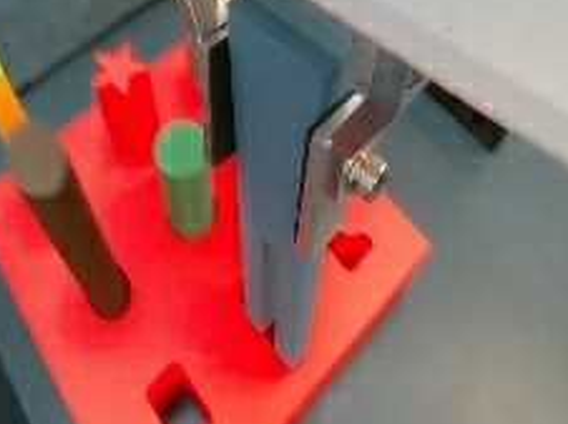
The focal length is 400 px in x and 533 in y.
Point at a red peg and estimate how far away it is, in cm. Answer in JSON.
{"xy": [121, 89], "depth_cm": 24.5}
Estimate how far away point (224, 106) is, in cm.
14.0
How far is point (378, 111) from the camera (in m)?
0.104
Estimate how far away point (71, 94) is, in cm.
38.0
